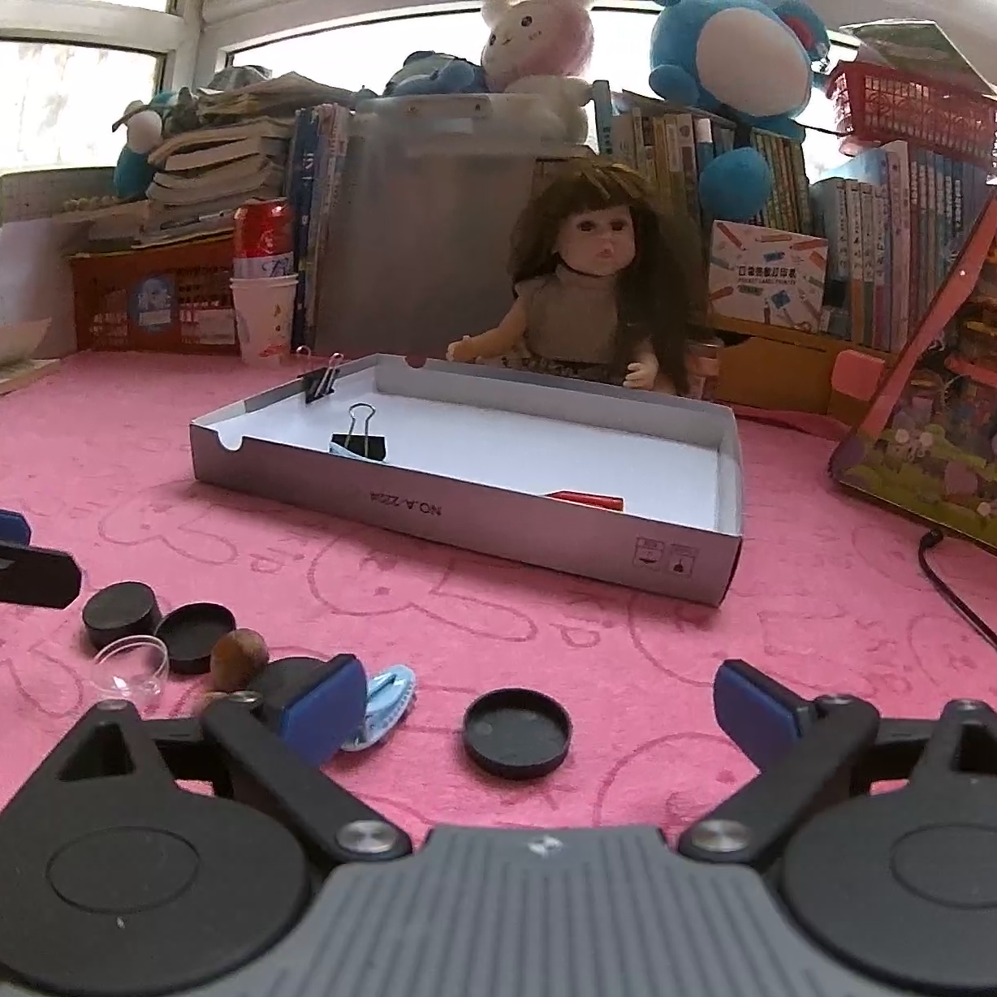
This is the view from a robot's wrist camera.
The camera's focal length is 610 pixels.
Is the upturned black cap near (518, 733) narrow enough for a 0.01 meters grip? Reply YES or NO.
NO
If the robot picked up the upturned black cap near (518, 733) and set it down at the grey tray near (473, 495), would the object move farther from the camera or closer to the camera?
farther
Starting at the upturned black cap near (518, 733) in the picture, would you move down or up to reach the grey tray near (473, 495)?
up
